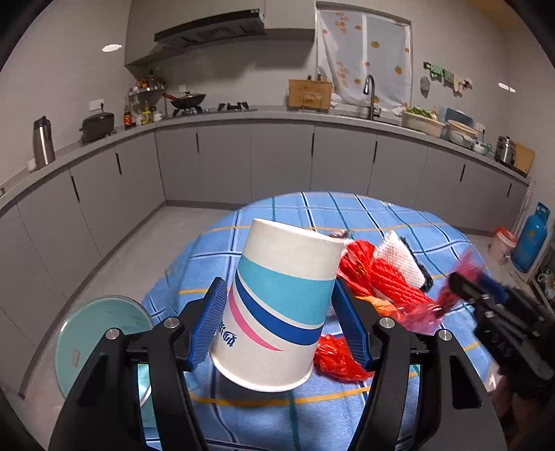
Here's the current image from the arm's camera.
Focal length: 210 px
Looking at this photo, is point (x=124, y=239) or point (x=375, y=296) farther from where the picture was taken? Answer: Point (x=124, y=239)
Report the depth value at point (x=154, y=198). Answer: About 1.6 m
In terms of distance from the camera, does point (x=125, y=186) exceed point (x=292, y=345)? Answer yes or no. Answer: Yes
Need depth of point (x=419, y=148) from the camera. Answer: About 1.2 m
